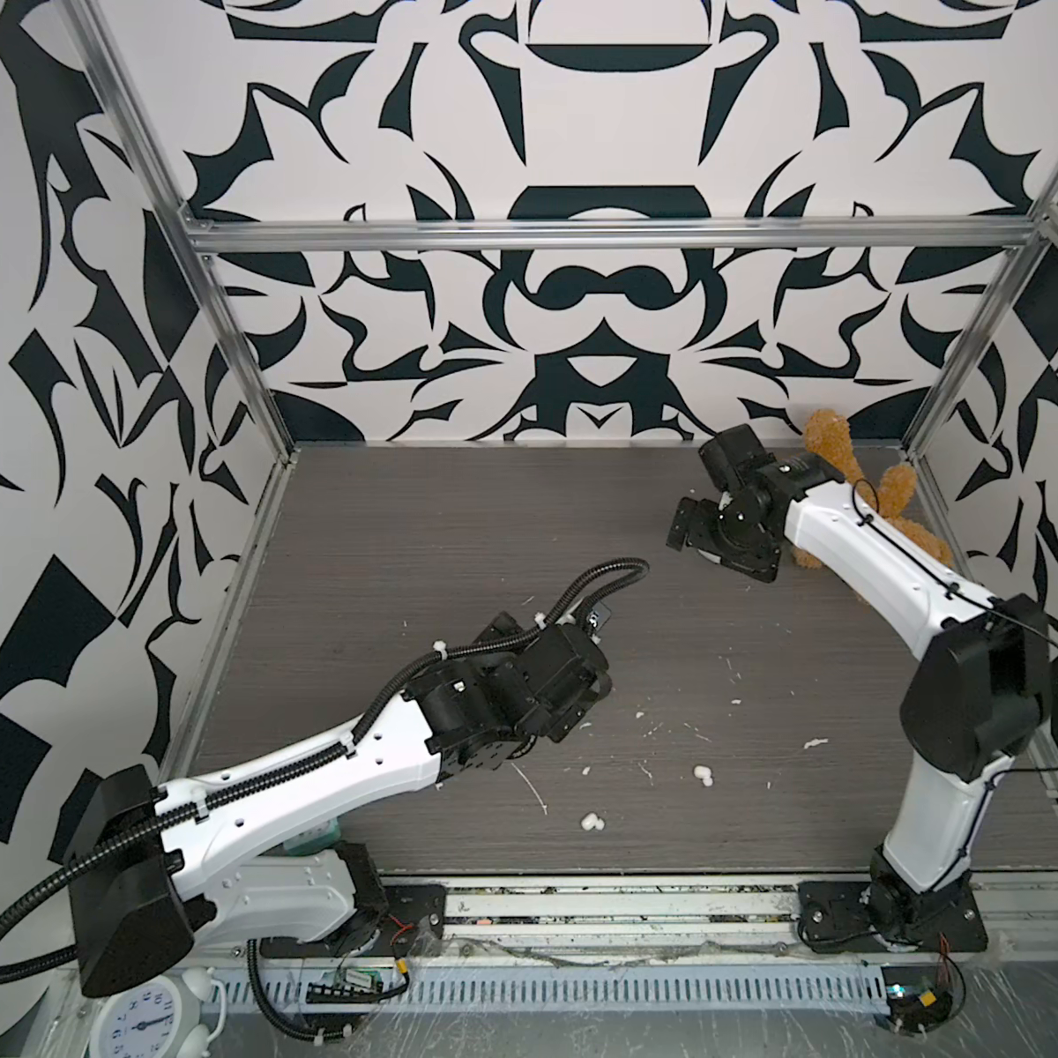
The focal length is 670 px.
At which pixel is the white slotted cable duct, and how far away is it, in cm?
(425, 987), 71.9 cm
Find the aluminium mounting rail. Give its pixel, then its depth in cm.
(544, 916), 76.7 cm
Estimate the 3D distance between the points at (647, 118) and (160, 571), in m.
0.888
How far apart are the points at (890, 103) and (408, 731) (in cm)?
92.5
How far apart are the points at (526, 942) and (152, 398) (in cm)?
83.6
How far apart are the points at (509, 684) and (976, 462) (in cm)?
94.1
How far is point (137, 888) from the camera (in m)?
0.387
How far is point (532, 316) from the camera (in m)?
1.076
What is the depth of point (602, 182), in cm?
91.3
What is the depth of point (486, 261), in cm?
100.8
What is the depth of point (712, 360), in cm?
115.6
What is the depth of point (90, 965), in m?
0.405
